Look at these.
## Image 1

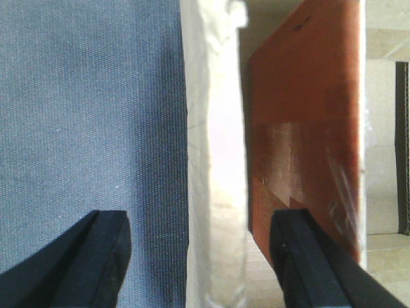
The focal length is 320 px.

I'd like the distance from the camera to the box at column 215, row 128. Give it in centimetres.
About 7.8 centimeters.
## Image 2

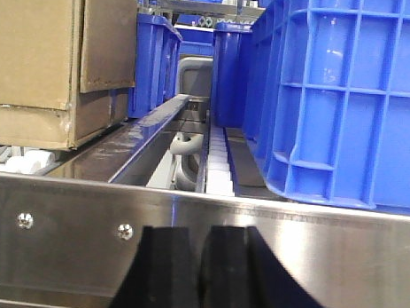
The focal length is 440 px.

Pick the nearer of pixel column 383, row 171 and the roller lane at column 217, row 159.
Pixel column 383, row 171.
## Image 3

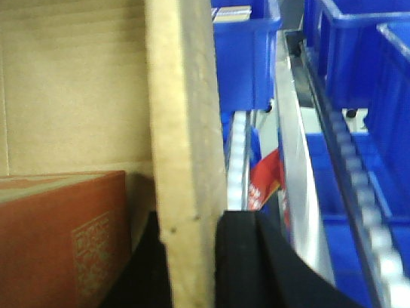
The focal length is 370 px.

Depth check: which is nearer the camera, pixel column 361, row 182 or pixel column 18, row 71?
Pixel column 18, row 71.
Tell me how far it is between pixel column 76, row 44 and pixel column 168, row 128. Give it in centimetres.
About 21.4 centimeters.
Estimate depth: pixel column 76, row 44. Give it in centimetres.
About 25.8 centimeters.
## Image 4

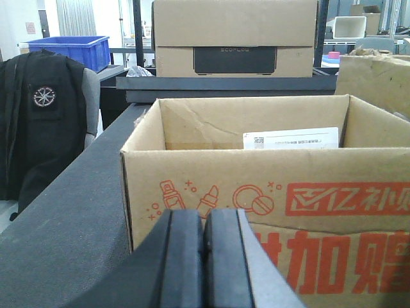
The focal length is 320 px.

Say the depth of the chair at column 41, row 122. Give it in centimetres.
About 108.3 centimeters.
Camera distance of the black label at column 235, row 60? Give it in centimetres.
About 94.9 centimeters.
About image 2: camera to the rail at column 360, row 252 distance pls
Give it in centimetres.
About 25.2 centimeters.
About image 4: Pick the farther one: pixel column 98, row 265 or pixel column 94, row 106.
Pixel column 94, row 106.
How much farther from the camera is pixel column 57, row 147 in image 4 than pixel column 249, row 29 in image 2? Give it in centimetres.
38.3 centimeters.
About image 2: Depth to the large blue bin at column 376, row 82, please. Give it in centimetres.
About 28.9 centimeters.
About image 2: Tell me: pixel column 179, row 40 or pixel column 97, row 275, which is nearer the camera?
Pixel column 97, row 275.
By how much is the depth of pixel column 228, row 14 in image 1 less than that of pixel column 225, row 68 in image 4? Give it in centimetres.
88.6 centimeters.
